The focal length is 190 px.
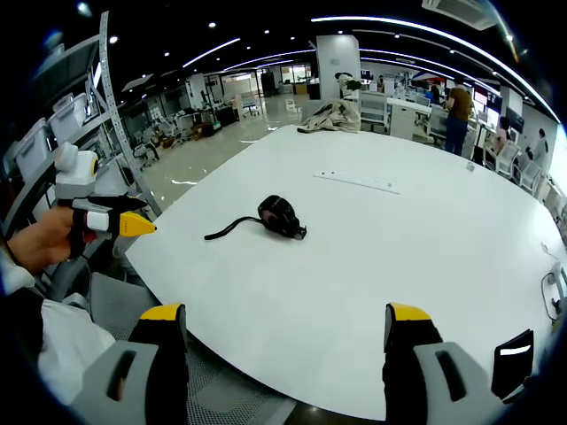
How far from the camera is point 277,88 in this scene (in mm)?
5114

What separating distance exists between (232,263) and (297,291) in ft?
0.522

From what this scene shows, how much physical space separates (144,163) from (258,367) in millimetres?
5030

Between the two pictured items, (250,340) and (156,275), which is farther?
(156,275)

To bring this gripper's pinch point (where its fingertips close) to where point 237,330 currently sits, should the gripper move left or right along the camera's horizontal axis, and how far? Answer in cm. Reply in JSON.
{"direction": "left", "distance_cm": 9.2}

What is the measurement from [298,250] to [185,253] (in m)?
0.291

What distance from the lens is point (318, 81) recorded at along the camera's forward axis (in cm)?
469.8

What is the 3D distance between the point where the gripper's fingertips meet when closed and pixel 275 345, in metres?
0.201

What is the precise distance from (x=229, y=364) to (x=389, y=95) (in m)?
5.885

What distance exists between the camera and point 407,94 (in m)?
3.464

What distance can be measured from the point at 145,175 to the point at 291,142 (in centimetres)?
377.6

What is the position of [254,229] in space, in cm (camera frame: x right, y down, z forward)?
(-8.1, 2.7, 46.8)

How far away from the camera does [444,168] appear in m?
0.603

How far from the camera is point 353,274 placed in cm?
34.2

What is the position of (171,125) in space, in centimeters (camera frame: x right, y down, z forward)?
(-317.3, -257.7, 395.9)

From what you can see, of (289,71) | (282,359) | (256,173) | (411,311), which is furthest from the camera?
(289,71)

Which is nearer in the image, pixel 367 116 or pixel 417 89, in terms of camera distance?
pixel 367 116

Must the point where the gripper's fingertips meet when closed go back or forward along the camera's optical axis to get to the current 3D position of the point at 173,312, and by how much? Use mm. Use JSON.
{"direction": "back", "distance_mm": 42}

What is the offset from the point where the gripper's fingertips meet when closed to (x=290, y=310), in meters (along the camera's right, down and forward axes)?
(0.002, 0.101, 0.181)

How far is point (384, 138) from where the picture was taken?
0.867m

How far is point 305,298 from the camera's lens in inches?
12.56

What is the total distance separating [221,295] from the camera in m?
0.340

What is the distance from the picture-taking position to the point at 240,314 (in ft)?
1.008

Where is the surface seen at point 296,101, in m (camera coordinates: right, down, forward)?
(0.296, -3.736, 5.108)

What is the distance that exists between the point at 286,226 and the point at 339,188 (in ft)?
0.801

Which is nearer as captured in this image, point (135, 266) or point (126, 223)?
point (126, 223)

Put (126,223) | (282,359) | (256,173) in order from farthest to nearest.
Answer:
(256,173) > (282,359) > (126,223)
